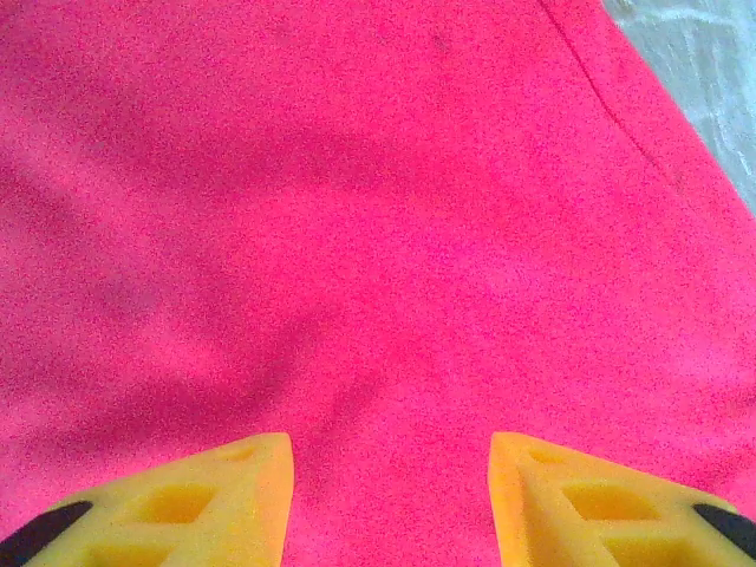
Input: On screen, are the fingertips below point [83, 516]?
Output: No.
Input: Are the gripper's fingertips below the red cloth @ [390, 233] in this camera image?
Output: Yes.
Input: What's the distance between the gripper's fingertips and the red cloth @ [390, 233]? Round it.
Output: The fingertips are 7cm from the red cloth @ [390, 233].
